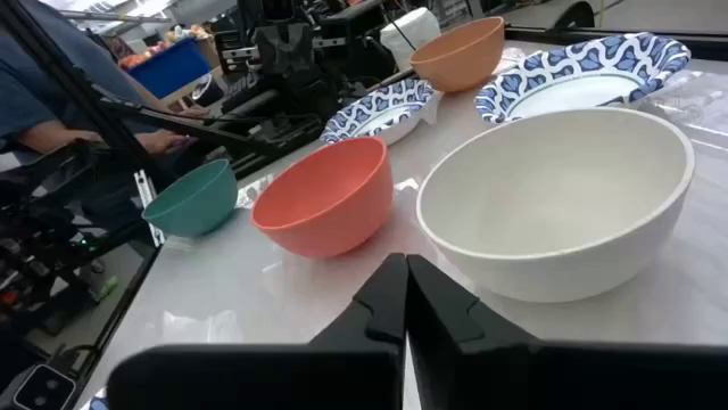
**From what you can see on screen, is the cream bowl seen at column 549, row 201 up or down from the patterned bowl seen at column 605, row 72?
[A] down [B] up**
A

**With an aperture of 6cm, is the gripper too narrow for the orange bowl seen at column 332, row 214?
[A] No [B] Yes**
B

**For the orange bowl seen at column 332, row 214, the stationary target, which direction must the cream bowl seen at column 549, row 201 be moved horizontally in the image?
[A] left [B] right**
A

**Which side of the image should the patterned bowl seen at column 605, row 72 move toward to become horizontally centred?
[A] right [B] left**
B

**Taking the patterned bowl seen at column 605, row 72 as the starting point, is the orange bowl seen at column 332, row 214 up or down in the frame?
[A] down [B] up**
A

